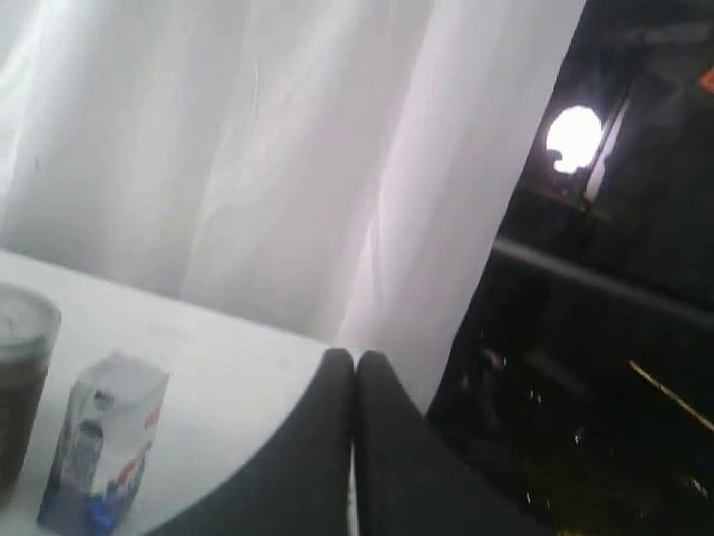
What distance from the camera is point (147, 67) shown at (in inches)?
28.47

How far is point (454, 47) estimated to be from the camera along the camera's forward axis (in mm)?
732

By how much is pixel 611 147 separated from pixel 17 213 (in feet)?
3.525

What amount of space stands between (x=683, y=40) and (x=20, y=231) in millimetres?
1234

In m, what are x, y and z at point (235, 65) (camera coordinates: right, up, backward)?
(-0.159, 0.235, -0.733)

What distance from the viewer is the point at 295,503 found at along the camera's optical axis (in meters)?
0.063

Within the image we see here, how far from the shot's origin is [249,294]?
79.1 centimetres

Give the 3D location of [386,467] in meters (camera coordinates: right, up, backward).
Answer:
(0.004, -0.030, -0.073)

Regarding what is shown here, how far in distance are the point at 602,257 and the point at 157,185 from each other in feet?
2.997

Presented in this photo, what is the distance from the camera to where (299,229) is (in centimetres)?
77.9

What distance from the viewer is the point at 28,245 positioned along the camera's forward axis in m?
0.761

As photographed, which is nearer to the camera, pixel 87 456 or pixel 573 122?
pixel 87 456

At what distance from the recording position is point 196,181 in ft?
2.489

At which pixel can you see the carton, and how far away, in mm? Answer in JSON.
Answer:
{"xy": [104, 441], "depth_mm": 344}

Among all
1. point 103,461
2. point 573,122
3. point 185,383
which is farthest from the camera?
point 573,122

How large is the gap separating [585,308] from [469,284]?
52.2 centimetres

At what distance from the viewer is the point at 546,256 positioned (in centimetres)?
117.3

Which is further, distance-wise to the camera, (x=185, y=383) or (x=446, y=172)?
(x=446, y=172)
